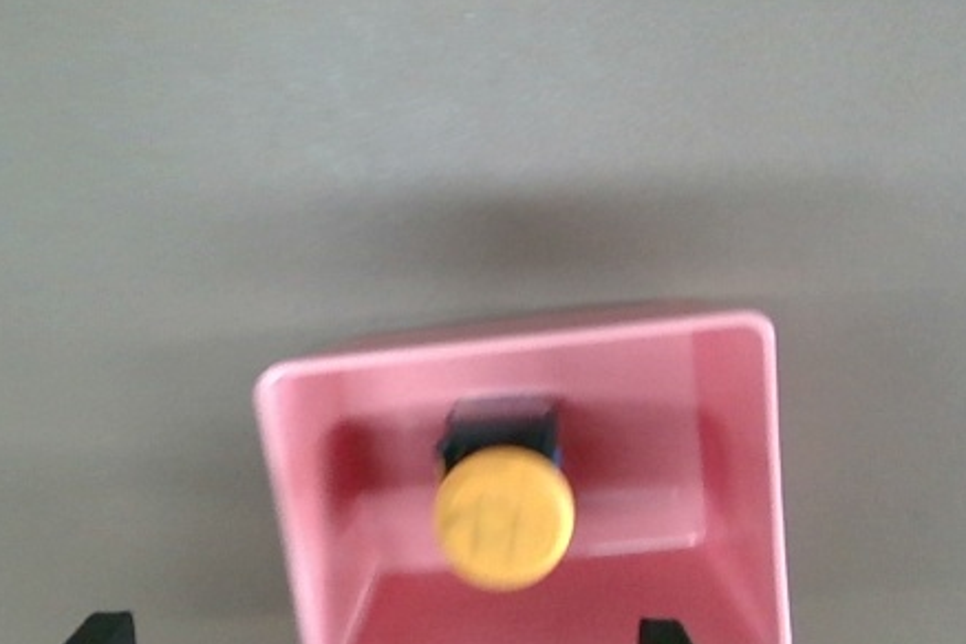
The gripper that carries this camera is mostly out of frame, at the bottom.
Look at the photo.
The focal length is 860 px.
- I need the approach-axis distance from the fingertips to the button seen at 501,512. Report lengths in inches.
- 2.9 inches
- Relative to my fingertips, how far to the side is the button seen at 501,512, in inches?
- Right by 1.0 inches
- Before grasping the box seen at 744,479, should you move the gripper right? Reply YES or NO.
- YES
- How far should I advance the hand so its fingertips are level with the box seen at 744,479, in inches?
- 4.4 inches
